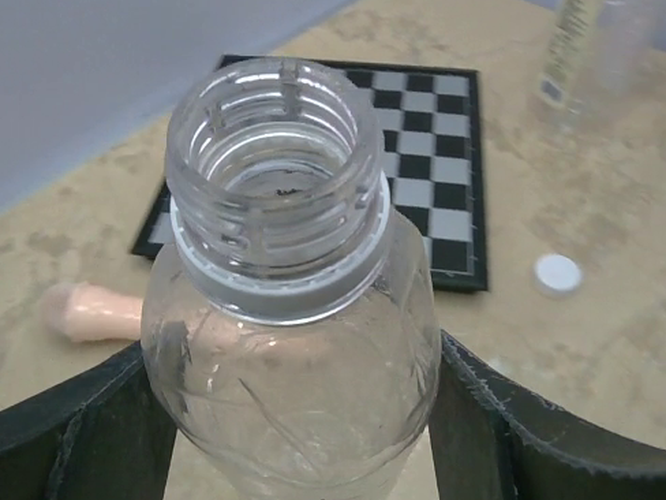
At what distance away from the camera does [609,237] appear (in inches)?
19.65

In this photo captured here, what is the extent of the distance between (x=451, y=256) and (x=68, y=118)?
0.433 metres

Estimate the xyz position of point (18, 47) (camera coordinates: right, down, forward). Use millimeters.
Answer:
(-300, -193, 502)

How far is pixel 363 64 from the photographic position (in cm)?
64.3

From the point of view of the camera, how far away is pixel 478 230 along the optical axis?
1.578 ft

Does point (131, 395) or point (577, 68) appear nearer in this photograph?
point (131, 395)

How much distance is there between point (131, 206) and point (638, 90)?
0.598m

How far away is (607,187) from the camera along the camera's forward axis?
0.537 metres

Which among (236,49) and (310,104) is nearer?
(310,104)

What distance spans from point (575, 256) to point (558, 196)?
0.247ft

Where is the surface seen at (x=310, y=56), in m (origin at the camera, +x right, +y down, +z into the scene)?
(-0.029, -0.253, 0.696)

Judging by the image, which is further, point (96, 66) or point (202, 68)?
point (202, 68)

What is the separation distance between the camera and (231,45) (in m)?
0.695

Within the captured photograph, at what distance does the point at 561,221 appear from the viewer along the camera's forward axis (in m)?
0.511

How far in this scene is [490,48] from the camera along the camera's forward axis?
697mm

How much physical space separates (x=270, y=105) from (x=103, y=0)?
22.42 inches

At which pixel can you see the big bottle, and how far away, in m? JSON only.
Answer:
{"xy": [591, 34], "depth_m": 0.502}

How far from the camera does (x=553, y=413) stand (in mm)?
88

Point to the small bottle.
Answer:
(284, 370)
